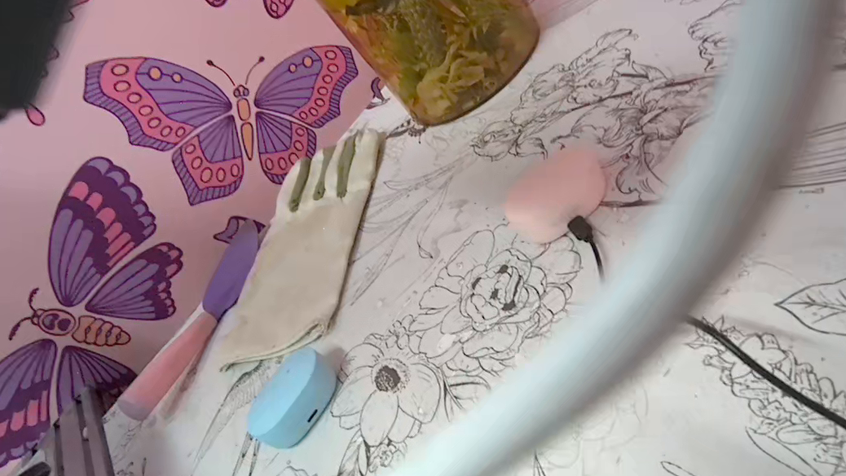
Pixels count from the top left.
Question: In the picture, is moving to the small light-blue rounded case located at (292, 403) from the centre a move towards or away from the right edge?
Answer: Away from.

Question: From which side should air be blown at the pink charger to move it toward the photo's middle, right or left?
Answer: Right.

Question: In which direction, left or right, would the pink charger travel across the frame if it were taken away from the middle?
Answer: Right.

